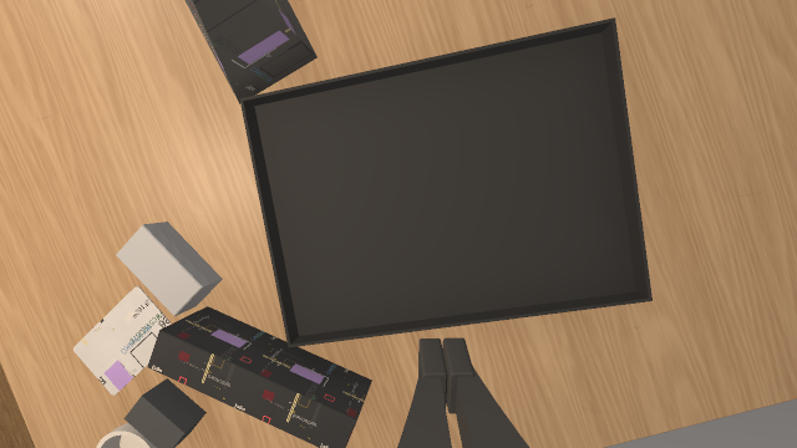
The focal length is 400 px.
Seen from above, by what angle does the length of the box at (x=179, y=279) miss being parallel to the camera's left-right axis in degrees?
45°
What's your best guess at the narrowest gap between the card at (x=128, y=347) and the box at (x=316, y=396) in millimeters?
16 mm
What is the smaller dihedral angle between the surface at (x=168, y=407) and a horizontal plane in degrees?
90°
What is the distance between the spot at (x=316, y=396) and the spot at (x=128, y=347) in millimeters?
185 mm
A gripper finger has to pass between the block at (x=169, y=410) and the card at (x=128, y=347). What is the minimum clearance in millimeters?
19 mm
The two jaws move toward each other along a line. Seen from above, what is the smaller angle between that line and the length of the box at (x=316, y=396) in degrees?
23°
